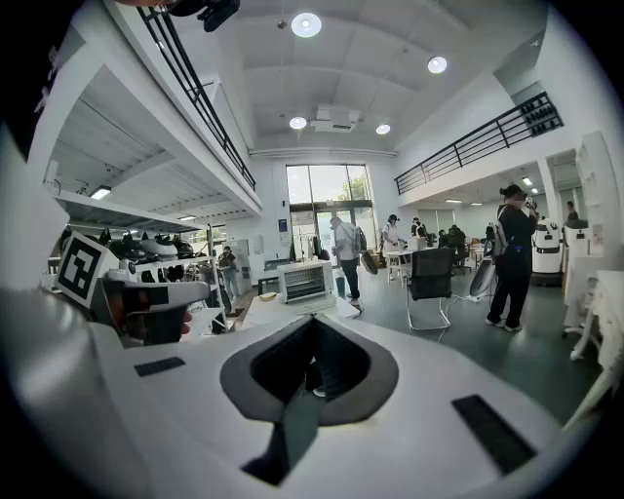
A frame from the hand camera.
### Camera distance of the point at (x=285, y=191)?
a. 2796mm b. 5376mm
b.

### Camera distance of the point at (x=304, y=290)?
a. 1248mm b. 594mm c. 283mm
a.

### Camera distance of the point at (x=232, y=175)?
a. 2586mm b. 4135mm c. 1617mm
a.

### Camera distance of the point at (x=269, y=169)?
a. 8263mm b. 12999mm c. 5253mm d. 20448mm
c.

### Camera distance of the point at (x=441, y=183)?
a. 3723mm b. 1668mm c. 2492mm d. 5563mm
a.

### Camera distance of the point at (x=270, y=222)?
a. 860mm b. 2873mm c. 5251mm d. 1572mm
c.

